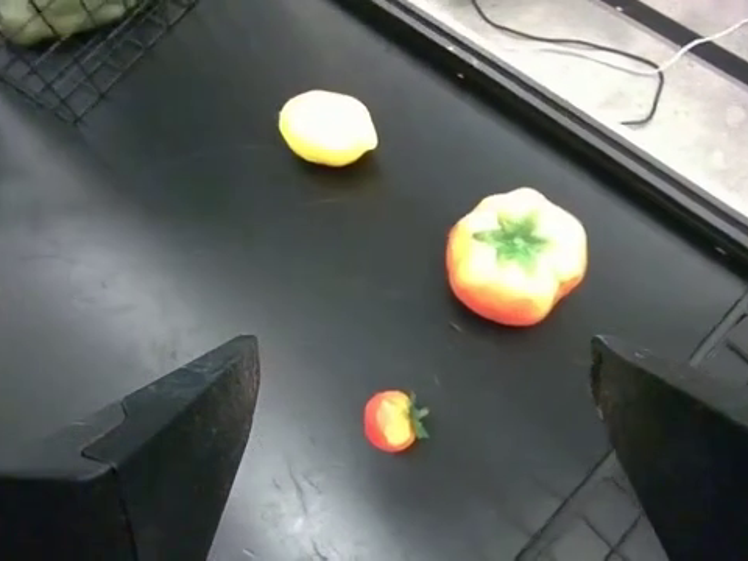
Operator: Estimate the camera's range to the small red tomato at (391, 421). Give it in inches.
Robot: It's roughly 11.2 inches from the lens.
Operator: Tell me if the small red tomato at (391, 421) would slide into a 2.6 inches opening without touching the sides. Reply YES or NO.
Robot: YES
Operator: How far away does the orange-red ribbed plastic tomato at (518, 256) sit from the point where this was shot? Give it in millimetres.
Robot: It's 280 millimetres away.
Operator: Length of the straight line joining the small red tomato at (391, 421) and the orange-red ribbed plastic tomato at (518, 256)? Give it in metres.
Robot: Somewhere around 0.115 metres.
